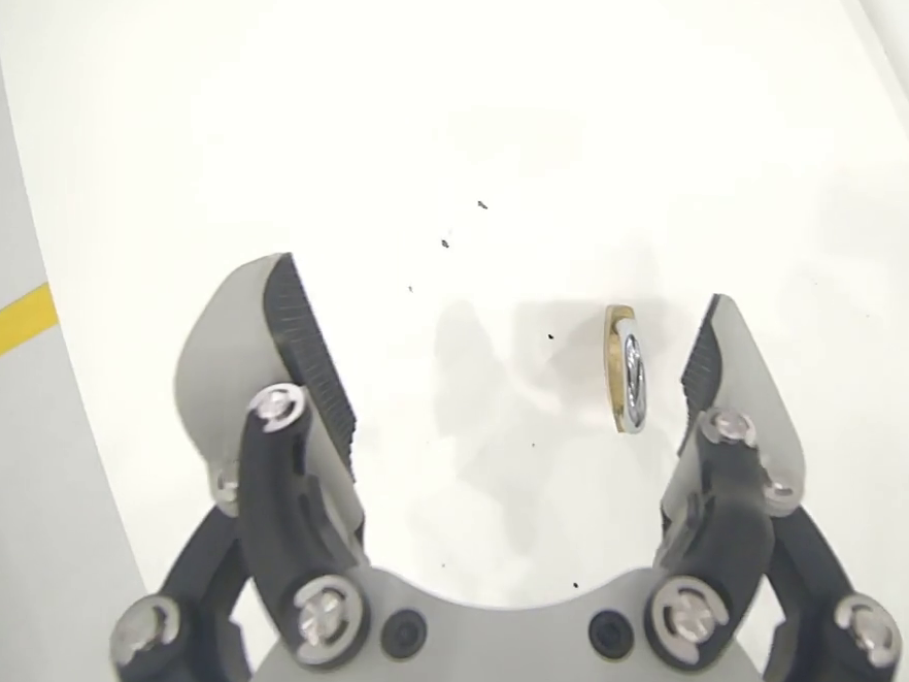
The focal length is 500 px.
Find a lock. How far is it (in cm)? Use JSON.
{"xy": [624, 365], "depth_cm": 18.1}
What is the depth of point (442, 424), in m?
0.224
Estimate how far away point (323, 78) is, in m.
0.230
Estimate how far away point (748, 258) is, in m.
0.205
